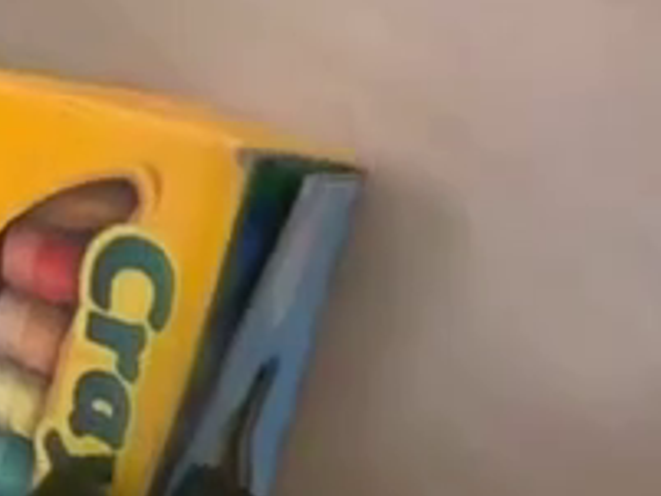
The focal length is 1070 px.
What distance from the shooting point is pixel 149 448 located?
3.76 inches

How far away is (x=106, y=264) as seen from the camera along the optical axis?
3.86 inches

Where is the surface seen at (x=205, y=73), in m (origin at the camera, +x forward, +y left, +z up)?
(0.130, 0.015, 0.021)

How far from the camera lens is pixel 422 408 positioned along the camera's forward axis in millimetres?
117

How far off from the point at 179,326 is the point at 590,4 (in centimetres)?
5.1

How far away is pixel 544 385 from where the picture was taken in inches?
4.44

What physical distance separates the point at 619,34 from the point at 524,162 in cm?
1.4

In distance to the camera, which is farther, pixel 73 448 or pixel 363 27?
pixel 363 27

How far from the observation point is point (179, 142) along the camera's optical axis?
0.096 m

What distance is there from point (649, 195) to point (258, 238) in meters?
0.037

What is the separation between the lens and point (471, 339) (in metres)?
0.116

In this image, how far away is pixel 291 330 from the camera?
0.113 metres

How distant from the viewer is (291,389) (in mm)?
118

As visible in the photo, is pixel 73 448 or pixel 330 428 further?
pixel 330 428

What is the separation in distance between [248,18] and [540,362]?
0.166 feet

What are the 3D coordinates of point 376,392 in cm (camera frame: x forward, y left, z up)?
(11.9, -0.4, -1.6)

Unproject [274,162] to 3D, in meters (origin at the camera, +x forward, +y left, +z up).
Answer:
(0.099, 0.005, 0.008)

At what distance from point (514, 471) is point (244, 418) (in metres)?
0.027

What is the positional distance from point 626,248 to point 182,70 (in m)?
0.054

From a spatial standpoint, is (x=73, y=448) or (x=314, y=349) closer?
(x=73, y=448)

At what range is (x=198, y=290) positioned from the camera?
9.5 cm
